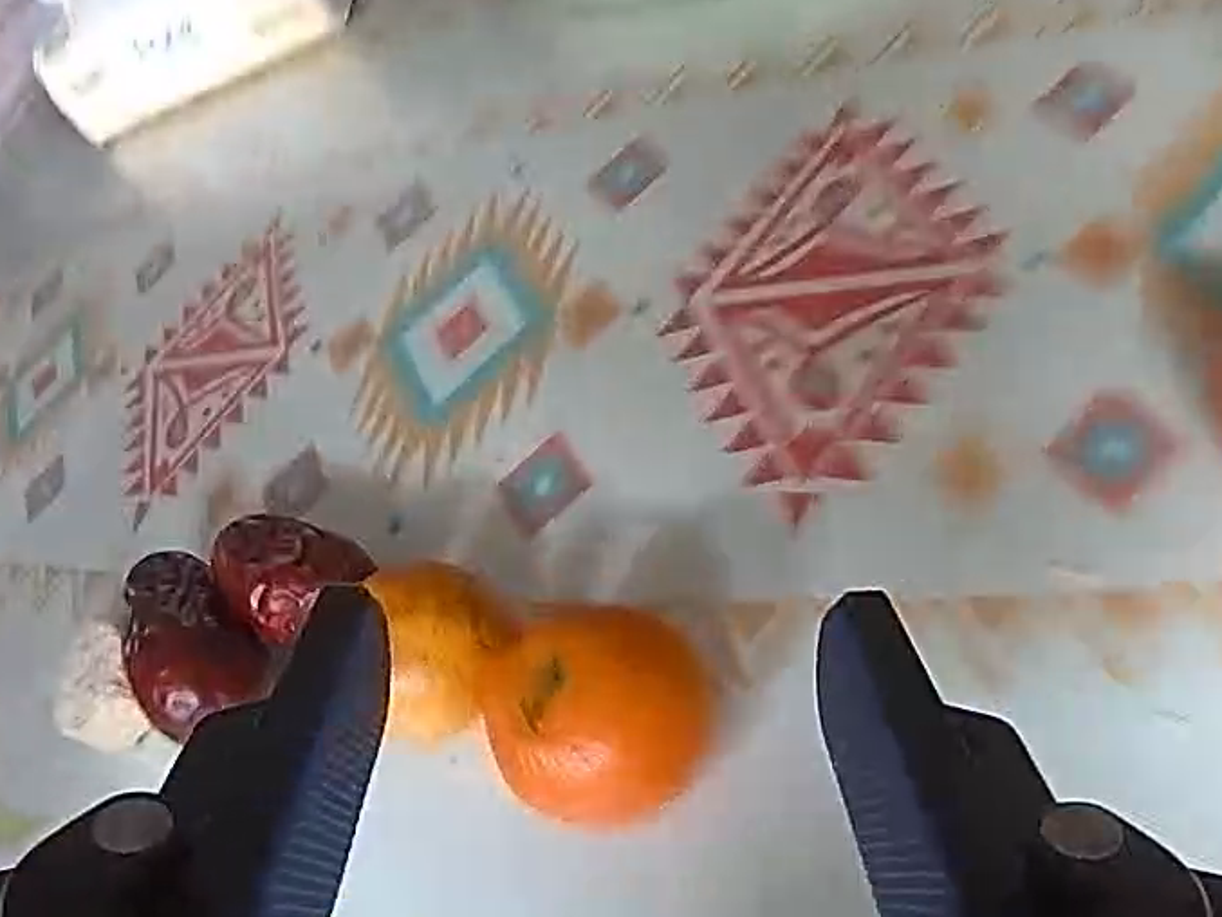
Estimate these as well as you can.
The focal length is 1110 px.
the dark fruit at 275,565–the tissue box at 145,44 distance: 284 millimeters.
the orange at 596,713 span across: 35 millimeters.
